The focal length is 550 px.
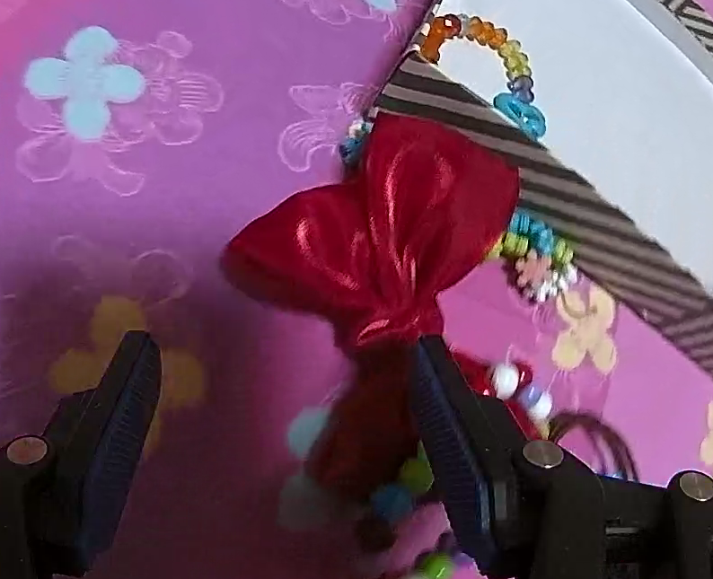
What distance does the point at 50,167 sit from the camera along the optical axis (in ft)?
0.442

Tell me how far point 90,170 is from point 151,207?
0.021m

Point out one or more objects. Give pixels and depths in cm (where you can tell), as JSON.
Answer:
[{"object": "rainbow bead bracelet", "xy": [487, 51]}, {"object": "red bow", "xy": [379, 240], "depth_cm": 14.3}]

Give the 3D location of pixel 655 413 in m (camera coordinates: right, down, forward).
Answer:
(0.124, 0.054, 0.202)

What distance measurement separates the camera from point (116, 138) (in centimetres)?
14.5

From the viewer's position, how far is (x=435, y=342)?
0.118m

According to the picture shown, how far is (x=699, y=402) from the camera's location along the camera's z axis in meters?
0.217

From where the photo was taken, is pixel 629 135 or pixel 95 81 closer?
pixel 95 81

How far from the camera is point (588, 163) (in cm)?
22.3

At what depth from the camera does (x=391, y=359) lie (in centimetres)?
16.0

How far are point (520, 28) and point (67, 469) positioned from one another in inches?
9.96

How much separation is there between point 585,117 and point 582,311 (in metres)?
0.095

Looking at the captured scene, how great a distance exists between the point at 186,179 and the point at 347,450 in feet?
0.291

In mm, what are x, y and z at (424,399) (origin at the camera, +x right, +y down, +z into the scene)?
(14, 22, 111)

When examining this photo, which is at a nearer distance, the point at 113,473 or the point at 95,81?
the point at 113,473

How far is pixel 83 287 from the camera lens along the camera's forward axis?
0.131 meters

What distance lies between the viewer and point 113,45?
15.3 cm

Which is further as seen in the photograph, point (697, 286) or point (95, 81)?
point (697, 286)
